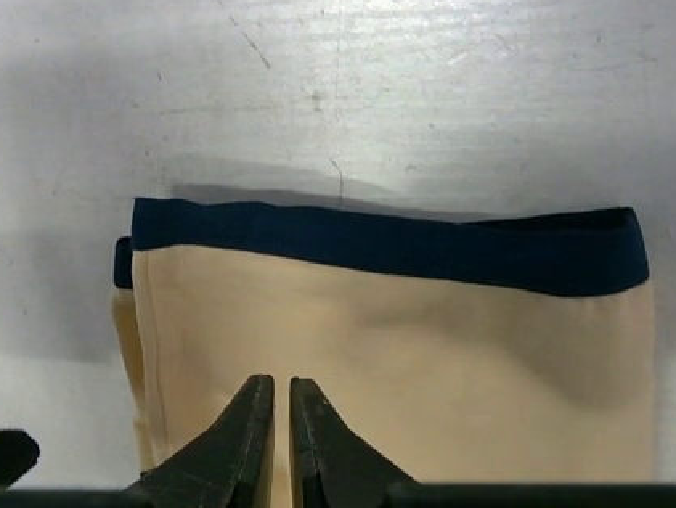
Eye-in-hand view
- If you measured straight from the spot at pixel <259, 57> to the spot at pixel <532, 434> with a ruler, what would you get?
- roughly 0.124 metres
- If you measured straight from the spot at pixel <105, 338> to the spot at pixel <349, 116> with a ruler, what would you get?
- roughly 0.125 metres
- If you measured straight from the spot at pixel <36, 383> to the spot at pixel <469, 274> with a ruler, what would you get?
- roughly 0.187 metres
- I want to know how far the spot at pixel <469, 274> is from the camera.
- That's 0.162 metres.
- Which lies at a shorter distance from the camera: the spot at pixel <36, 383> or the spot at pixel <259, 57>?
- The spot at pixel <259, 57> is the nearer one.
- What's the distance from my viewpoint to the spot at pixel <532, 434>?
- Its depth is about 0.173 metres.
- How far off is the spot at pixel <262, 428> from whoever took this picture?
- Roughly 0.109 metres.
